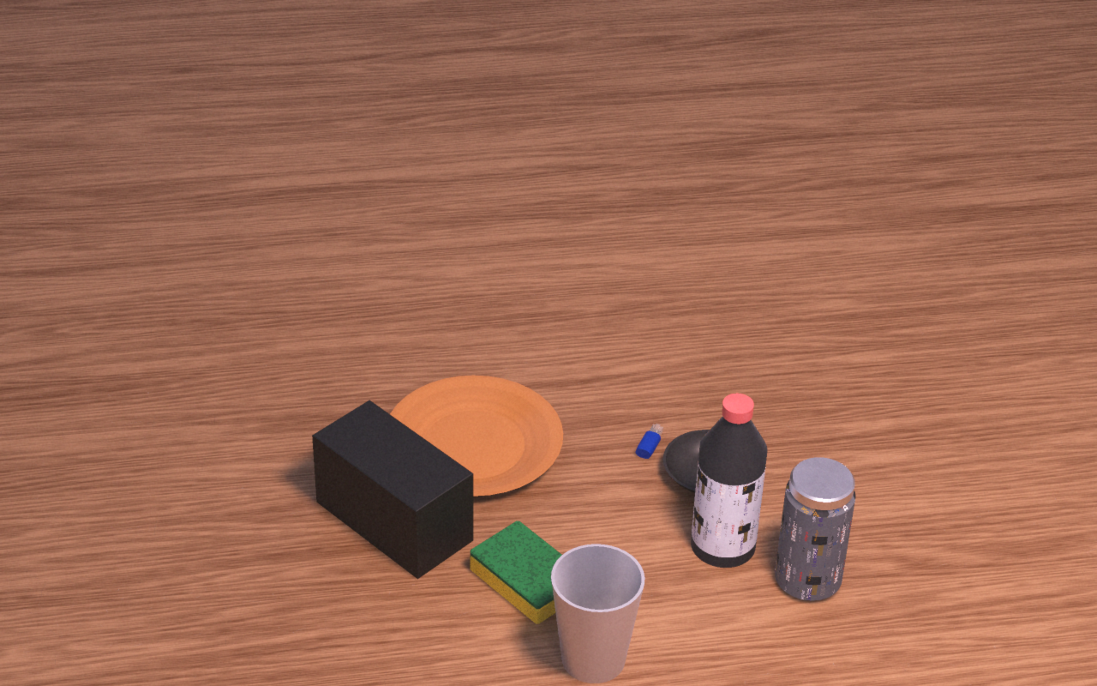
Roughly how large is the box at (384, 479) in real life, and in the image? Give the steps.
Real span ~ 19.0 cm
Endpoints: (319, 430), (468, 543)
Span in the image = sqrt((468 - 319)**2 + (543 - 430)**2) = 187 px
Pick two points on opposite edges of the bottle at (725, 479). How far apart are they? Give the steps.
Real span ~ 6.5 cm
Endpoints: (697, 476), (762, 484)
Span in the image = sqrt((762 - 697)**2 + (484 - 476)**2) = 65 px
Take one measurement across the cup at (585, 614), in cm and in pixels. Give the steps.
Real span ~ 7.7 cm
Endpoints: (556, 618), (638, 608)
Span in the image = sqrt((638 - 556)**2 + (618 - 608)**2) = 83 px
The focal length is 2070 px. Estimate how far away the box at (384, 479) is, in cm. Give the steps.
Depth = focal length * real span / span in the image = 2070 * 19.0 / 187 = 210.3 cm
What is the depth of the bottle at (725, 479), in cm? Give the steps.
Depth = focal length * real span / span in the image = 2070 * 6.5 / 65 = 207.0 cm
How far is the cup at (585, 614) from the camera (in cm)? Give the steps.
Depth = focal length * real span / span in the image = 2070 * 7.7 / 83 = 192.0 cm
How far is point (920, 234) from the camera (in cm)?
254.5
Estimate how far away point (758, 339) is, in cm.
238.1
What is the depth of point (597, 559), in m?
1.969
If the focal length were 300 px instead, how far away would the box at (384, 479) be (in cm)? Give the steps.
Depth = focal length * real span / span in the image = 300 * 19.0 / 187 = 30.5 cm
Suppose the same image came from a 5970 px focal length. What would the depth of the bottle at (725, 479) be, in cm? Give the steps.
Depth = focal length * real span / span in the image = 5970 * 6.5 / 65 = 597.0 cm
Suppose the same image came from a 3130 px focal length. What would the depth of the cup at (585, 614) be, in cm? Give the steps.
Depth = focal length * real span / span in the image = 3130 * 7.7 / 83 = 290.4 cm
